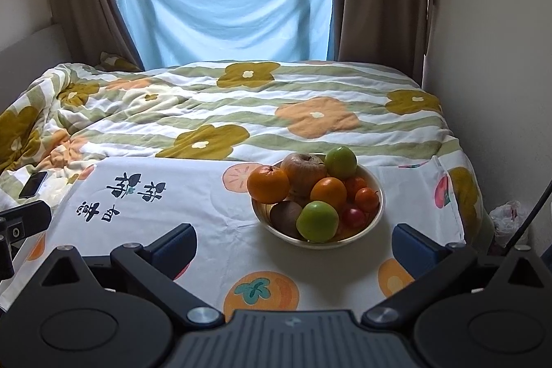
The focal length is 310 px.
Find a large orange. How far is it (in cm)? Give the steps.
Location: (268, 184)
Endpoints: (246, 183), (290, 187)
Size in the image = sqrt((290 - 246)^2 + (187 - 183)^2) = 44 px
Actual size: about 6.2 cm
Distance = focal length * actual size / size in the image = 310 * 6.2 / 44 = 43.7 cm
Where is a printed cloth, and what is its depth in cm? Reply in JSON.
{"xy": [214, 226], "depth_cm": 44.7}
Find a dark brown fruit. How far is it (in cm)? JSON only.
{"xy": [286, 216], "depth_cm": 41.1}
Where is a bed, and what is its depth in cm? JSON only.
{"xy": [247, 99], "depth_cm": 117.7}
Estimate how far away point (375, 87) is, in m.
1.245
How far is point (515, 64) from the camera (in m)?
0.758
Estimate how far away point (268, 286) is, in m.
0.363
